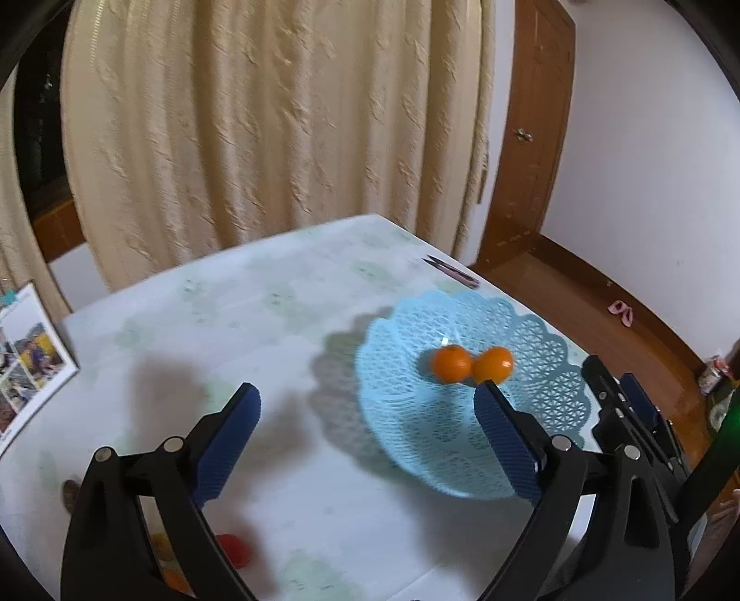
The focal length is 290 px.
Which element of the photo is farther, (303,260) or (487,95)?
(487,95)

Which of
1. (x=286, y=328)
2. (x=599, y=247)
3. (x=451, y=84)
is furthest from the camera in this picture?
(x=599, y=247)

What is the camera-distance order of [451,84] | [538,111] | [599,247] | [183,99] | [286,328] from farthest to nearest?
1. [599,247]
2. [538,111]
3. [451,84]
4. [183,99]
5. [286,328]

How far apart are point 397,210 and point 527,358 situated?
693 mm

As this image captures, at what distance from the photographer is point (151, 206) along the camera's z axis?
42.9cm

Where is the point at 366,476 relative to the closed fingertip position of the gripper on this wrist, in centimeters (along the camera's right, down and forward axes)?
(0.0, 10.0, 6.4)

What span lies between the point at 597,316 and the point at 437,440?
211.7 cm

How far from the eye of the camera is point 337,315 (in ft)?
1.101

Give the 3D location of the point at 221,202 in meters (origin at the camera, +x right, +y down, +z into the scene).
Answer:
(-0.315, -0.221, 0.529)

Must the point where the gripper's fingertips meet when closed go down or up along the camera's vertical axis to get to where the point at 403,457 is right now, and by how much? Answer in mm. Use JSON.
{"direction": "down", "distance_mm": 65}

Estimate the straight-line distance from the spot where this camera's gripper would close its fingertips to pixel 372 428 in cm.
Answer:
6.4

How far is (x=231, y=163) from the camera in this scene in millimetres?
459

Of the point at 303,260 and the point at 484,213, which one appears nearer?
the point at 303,260

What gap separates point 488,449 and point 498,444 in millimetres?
157

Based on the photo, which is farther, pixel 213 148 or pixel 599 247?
pixel 599 247

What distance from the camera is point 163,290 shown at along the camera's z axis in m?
0.340

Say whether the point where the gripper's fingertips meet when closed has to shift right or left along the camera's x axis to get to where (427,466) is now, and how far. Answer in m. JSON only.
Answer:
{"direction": "right", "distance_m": 0.043}

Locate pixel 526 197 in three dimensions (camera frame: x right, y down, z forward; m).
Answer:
(1.065, -0.718, 1.594)

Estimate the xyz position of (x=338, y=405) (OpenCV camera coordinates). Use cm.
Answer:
(-2.6, 9.1, 24.6)

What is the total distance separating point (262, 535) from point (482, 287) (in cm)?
39.9

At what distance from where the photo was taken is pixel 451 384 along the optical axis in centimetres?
26.0

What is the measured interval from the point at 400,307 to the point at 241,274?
0.829 feet

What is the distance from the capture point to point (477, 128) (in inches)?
29.74

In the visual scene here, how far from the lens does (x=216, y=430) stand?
0.241 ft

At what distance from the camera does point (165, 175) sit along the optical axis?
0.382 m

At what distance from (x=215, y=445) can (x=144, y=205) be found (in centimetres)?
60.0

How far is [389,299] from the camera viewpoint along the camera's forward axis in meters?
0.364
